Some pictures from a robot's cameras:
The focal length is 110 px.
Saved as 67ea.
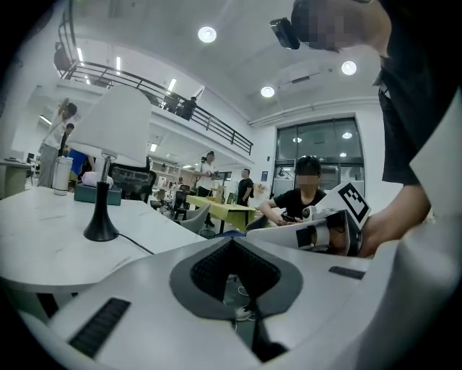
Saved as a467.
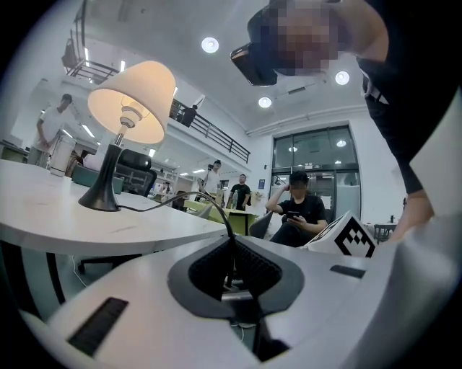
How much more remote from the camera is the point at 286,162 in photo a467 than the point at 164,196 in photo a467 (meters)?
The gap is 1.52 m.
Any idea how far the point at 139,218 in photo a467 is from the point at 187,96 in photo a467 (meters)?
Somewhere around 5.61 m.
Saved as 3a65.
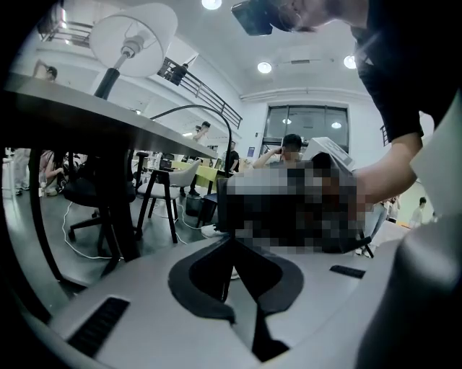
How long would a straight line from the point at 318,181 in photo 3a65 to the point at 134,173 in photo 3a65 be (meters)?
I get 2.65 m.
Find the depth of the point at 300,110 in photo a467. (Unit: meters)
3.79 m.
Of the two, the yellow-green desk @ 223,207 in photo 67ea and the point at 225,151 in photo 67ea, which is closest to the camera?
The yellow-green desk @ 223,207 in photo 67ea is in front.
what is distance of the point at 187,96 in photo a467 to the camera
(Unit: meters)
Estimated at 3.83 m.
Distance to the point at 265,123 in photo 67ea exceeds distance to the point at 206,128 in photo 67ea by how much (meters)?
1.19 m behind.
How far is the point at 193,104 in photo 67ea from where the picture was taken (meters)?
Maybe 3.21 m.
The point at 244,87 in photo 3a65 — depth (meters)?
4.12 m, roughly.
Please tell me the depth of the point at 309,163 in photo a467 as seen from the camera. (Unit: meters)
About 3.75 m.
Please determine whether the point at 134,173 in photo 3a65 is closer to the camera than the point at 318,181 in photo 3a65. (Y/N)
N
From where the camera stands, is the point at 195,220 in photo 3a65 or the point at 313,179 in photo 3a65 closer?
The point at 313,179 in photo 3a65 is closer.
